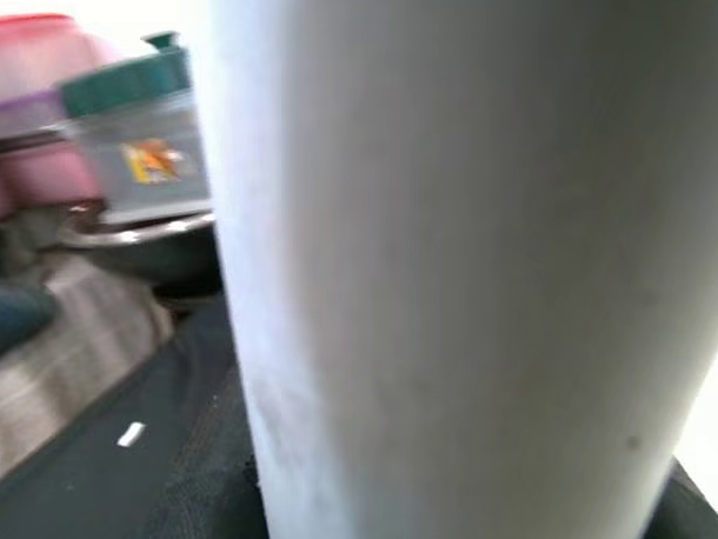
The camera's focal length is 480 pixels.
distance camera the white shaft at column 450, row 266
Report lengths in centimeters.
4.7 cm

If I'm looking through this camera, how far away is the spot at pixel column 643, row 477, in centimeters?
6.3 cm

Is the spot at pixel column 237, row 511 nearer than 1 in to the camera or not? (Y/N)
N

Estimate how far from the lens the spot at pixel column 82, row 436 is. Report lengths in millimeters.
357 mm

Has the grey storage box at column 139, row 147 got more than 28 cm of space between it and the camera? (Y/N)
Y

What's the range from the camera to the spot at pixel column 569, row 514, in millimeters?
61 mm

